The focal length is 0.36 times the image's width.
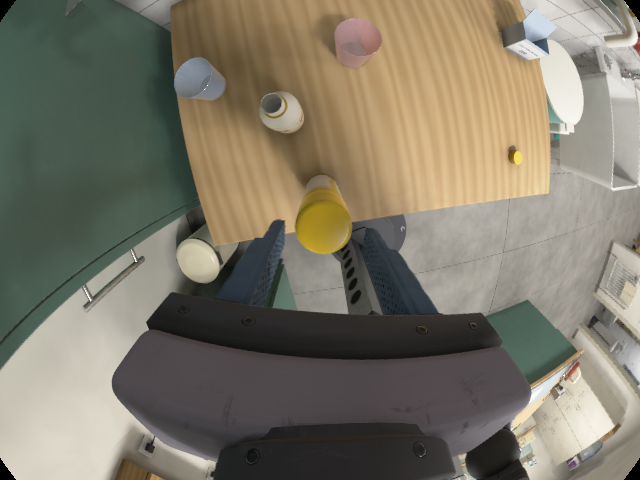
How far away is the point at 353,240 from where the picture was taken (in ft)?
3.942

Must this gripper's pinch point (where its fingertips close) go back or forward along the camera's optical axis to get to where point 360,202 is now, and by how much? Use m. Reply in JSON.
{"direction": "forward", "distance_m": 0.219}

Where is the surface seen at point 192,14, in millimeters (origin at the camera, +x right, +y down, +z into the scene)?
(-261, -461, 263)

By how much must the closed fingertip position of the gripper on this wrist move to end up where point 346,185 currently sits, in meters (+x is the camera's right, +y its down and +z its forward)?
(0.044, -0.096, 0.207)

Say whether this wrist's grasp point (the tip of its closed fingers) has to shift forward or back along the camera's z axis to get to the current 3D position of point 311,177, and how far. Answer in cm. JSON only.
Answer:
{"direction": "forward", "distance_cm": 19.8}

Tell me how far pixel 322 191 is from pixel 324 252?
2.63 inches

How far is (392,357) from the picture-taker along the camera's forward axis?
0.062m

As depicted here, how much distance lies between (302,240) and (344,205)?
54 mm

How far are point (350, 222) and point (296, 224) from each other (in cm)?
5.1

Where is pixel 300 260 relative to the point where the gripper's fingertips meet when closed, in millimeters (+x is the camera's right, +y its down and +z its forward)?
(-125, 131, 1234)

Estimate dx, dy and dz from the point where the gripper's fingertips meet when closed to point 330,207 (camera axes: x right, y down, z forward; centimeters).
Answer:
(0.5, -2.6, 0.2)

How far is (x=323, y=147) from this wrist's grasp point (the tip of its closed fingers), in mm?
241

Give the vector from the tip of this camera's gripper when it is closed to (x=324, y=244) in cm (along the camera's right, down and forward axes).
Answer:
(0.0, 0.8, 1.7)

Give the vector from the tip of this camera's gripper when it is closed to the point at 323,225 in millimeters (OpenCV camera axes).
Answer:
(-1, -10, 9)

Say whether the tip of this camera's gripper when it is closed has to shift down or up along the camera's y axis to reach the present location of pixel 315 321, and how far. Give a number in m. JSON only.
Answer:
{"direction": "down", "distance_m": 0.030}

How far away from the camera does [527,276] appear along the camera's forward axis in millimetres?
1532

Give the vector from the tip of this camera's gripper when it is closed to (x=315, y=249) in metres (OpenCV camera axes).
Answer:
(-0.009, 0.013, 0.019)

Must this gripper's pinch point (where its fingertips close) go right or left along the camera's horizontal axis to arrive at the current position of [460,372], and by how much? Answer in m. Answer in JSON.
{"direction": "right", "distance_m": 0.037}

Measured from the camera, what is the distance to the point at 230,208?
1.413 ft

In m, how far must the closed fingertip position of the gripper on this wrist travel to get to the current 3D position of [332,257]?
1.234
